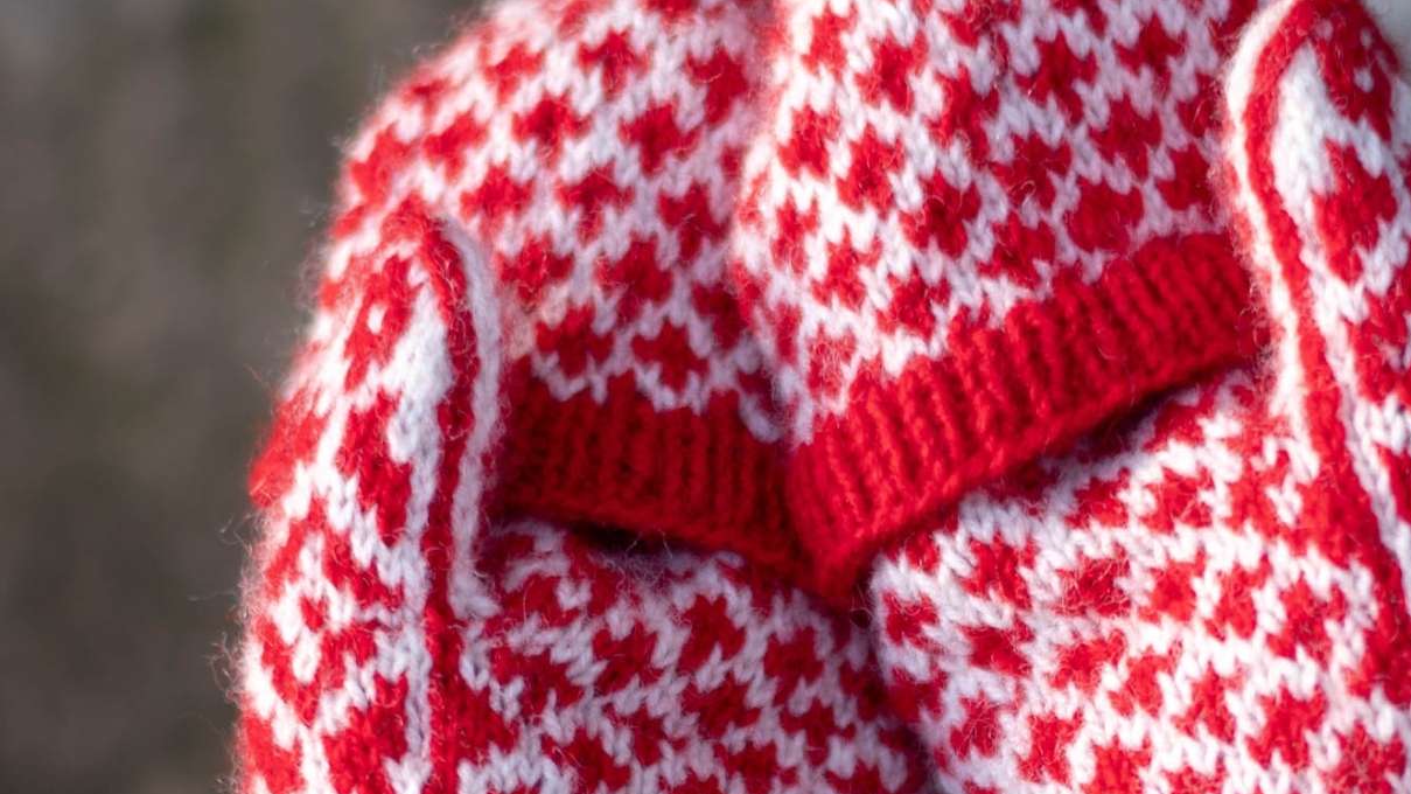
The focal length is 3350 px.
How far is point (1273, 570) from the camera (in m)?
0.519
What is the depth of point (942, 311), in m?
0.538
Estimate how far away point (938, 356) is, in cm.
53.8
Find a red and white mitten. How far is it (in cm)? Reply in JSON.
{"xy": [577, 782], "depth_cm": 53.1}
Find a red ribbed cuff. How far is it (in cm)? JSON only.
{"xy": [1014, 395], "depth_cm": 53.5}
